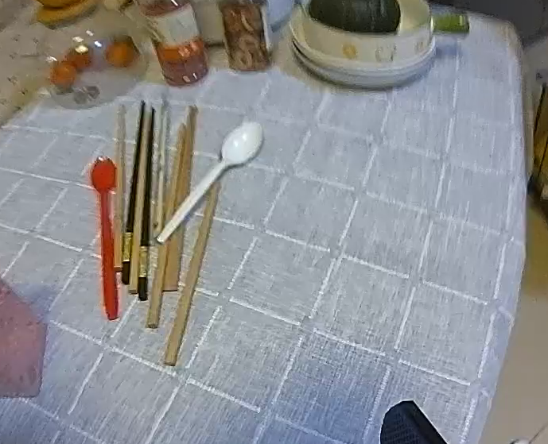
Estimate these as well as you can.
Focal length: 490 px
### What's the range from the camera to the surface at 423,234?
~41.0 centimetres

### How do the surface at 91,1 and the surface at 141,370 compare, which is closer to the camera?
The surface at 141,370

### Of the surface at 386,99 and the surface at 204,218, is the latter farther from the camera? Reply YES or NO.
NO

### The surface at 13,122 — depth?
~56.5 centimetres

